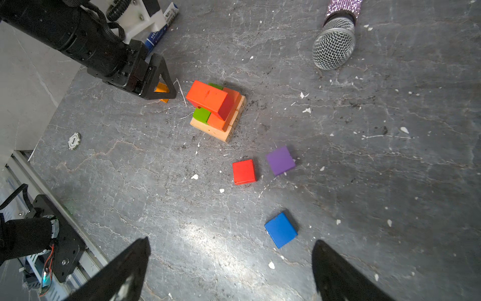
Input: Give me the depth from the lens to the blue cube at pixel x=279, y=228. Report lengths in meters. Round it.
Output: The blue cube at pixel x=279, y=228 sits about 0.21 m away.
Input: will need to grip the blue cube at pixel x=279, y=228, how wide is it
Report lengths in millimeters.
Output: It's about 29 mm across.
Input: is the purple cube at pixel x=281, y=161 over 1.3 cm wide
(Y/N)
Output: Y
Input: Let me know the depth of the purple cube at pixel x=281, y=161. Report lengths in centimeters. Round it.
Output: I'd estimate 23 cm.
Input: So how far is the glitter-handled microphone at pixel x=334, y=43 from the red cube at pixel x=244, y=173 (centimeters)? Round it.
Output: About 19 cm apart.
